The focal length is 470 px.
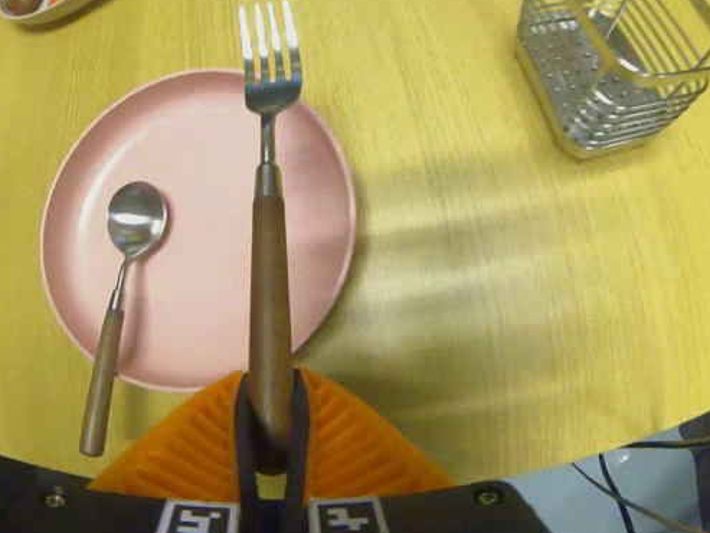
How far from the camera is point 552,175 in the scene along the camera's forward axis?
245 mm

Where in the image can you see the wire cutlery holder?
(617,38)

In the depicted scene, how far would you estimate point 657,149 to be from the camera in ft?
0.773

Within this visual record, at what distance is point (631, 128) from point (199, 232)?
0.248 meters

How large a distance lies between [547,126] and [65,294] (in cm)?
31.3

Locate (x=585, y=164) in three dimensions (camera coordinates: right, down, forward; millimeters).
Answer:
(134, -60, 242)

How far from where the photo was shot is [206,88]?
10.30 inches

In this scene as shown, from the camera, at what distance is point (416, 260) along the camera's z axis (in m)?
0.248

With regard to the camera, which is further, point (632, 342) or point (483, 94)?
point (483, 94)

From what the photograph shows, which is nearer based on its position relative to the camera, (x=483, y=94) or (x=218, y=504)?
(x=218, y=504)

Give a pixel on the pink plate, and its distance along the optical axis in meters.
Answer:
(192,131), 0.271 meters

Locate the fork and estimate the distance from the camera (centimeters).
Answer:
[270,203], 16.4 centimeters

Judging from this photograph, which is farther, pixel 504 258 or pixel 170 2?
pixel 170 2

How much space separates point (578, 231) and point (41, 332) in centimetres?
34.2

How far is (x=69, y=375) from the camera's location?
262 mm

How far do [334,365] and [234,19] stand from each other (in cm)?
28.4

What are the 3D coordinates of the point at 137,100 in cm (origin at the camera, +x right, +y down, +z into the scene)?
(-13.8, -12.0, 26.0)

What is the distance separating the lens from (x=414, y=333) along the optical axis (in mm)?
242

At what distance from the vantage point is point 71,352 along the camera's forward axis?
0.265 metres

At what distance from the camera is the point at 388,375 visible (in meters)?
0.239

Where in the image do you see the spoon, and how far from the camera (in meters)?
(120, 290), 0.250 meters
